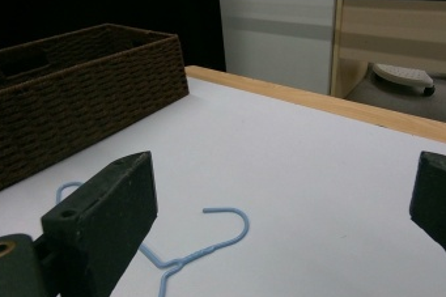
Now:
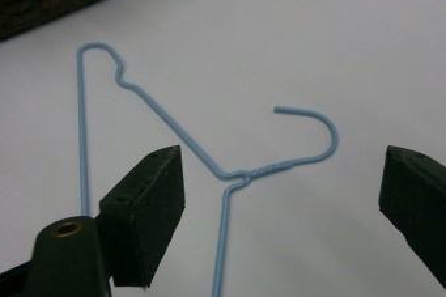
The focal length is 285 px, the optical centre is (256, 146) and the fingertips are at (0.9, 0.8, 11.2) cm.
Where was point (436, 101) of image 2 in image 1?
[321, 186]
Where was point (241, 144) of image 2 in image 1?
[177, 240]
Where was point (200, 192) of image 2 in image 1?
[143, 282]
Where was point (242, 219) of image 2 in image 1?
[175, 295]
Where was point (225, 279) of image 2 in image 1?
out of view
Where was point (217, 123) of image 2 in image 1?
[160, 227]
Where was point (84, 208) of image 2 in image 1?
out of view
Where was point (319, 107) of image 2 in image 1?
[236, 204]
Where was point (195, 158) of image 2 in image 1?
[142, 256]
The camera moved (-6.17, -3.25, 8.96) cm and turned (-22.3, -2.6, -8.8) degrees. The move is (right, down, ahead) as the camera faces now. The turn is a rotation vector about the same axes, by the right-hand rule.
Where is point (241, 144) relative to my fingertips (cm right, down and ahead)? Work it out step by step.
Same point in image 1: (177, 240)
Lens distortion: small
With the camera's turn undone = (177, 240) rotated by (22.3, 2.6, 8.8) degrees = (189, 114)
Parallax in x = 189 − 241 = -52 px
Pixels from centre = 189 − 256 = -67 px
Depth = (focal length × move right − pixels from centre × move ahead) / parallax = (285 × (-6.17) − (-67) × 8.96) / (-52) = (-1758.45 − (-600.32)) / (-52) = -1158.13 / (-52) = 22.3 cm
Right of the camera = (x − centre x) × depth / focal length = (241 − 256) × 22.3 / 285 = -1.2 cm
Down from the camera = (y − centre y) × depth / focal length = (144 − 146) × 22.3 / 285 = -0.2 cm
From the fingertips = (right, down, depth) − fingertips = (-1.2, -0.2, 22.3) − (0.9, 0.8, 11.2) = (-2.1, -1.0, 11.1) cm
Between the fingers? no
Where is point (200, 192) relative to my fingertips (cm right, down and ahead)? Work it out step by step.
Same point in image 1: (143, 282)
Lens distortion: small
With the camera's turn undone = (143, 282) rotated by (22.3, 2.6, 8.8) degrees = (157, 146)
Parallax in y = 146 − 192 = -46 px
Pixels from centre = 146 − 146 = 0 px
Depth = (focal length × move down − pixels from centre × move ahead) / parallax = (285 × (-3.25) − 0 × 8.96) / (-46) = (-926.25 − 0) / (-46) = -926.25 / (-46) = 20.1 cm
Right of the camera = (x − centre x) × depth / focal length = (200 − 256) × 20.1 / 285 = -3.9 cm
Down from the camera = (y − centre y) × depth / focal length = (192 − 146) × 20.1 / 285 = 3.2 cm
From the fingertips = (right, down, depth) − fingertips = (-3.9, 3.2, 20.1) − (0.9, 0.8, 11.2) = (-4.8, 2.4, 8.9) cm
Between the fingers? no
